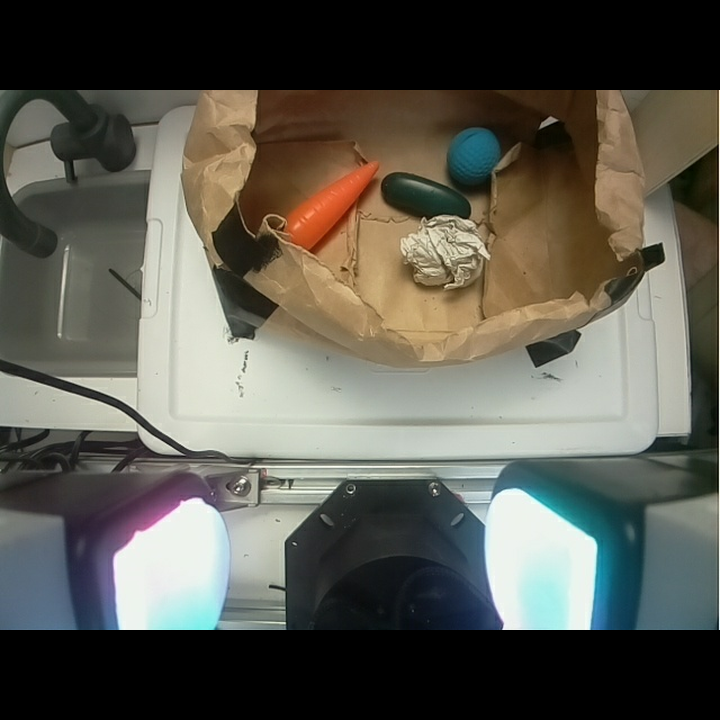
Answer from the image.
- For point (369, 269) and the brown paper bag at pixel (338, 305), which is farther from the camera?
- point (369, 269)
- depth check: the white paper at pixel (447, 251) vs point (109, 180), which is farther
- point (109, 180)
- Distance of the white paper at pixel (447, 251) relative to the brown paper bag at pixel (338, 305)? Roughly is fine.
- 0.13 meters
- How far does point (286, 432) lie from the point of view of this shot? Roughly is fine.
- 0.28 meters
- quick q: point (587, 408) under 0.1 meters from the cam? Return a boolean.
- false
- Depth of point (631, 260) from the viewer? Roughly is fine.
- 0.17 meters
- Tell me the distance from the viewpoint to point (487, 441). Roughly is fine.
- 0.28 meters
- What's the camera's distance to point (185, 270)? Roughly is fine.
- 0.29 meters
